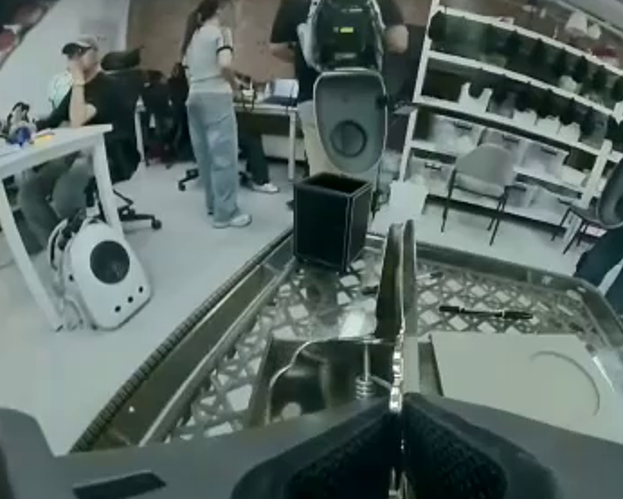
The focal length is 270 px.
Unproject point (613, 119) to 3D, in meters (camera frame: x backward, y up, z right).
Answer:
(-1.351, 1.301, 2.615)

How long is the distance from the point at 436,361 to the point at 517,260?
2047 millimetres

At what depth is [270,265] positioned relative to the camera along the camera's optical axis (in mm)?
425

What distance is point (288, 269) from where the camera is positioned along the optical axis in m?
0.418

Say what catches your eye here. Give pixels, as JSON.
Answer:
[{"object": "slim grey metal spring-hinged implement", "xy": [389, 310]}]

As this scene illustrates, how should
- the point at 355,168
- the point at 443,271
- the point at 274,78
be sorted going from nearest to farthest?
the point at 443,271
the point at 355,168
the point at 274,78

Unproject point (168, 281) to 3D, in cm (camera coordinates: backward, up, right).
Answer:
(-148.9, -16.4, -77.5)

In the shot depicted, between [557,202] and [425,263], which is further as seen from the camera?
[557,202]

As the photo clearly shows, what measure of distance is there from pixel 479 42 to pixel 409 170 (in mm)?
1346

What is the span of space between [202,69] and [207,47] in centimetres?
13.0

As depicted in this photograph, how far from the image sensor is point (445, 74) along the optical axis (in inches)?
79.78

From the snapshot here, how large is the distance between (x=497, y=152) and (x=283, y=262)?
1.799 metres

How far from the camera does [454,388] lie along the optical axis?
0.166 m

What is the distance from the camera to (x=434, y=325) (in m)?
0.303

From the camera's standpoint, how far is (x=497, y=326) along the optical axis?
28.2cm

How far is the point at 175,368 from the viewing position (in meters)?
0.266

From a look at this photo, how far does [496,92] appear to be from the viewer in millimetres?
1838

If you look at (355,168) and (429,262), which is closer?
(429,262)
